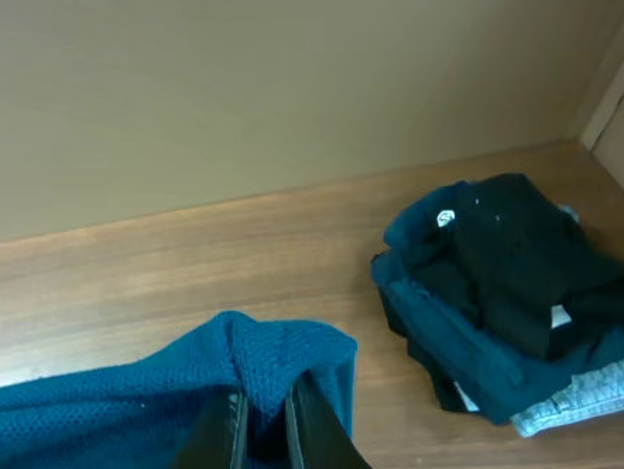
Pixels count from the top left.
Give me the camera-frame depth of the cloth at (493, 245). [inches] 20.7in
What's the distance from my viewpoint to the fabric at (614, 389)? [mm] 489mm
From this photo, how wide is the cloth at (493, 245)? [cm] 25.7cm
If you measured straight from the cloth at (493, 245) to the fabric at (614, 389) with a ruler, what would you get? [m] 0.195m
